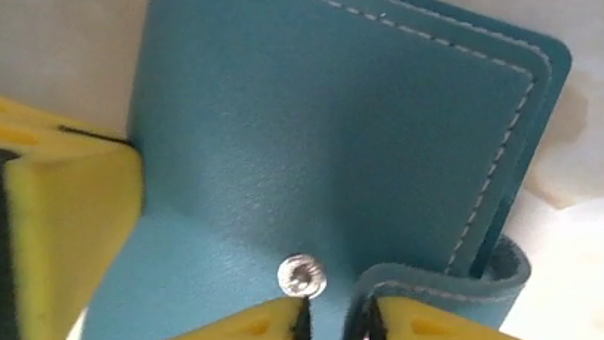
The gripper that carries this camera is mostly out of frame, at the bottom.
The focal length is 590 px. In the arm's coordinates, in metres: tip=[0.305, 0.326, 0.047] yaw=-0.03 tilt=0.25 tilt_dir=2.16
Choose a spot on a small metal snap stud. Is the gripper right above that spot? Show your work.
Small metal snap stud: pixel (297, 275)
Where the gripper would land: (342, 325)
Error right in the picture ≈ -0.010 m
Error up in the picture ≈ 0.002 m
Picture right, in the arm's axes = (cos(yaw), sin(yaw)) = (cos(-0.03), sin(-0.03)) = (1.000, -0.030)
Picture up, in the arm's axes = (-sin(yaw), cos(yaw)) = (0.030, 1.000)
Move = error right · picture right + error up · picture up = -0.010 · (1.000, -0.030) + 0.002 · (0.030, 1.000) = (-0.010, 0.002) m
New position = tip + move = (0.305, 0.326) + (-0.010, 0.002) = (0.295, 0.328) m
Length of the move = √((-0.010)² + 0.002²) = 0.010 m
Lined up (within 0.02 m)? 0.010 < 0.02, so yes
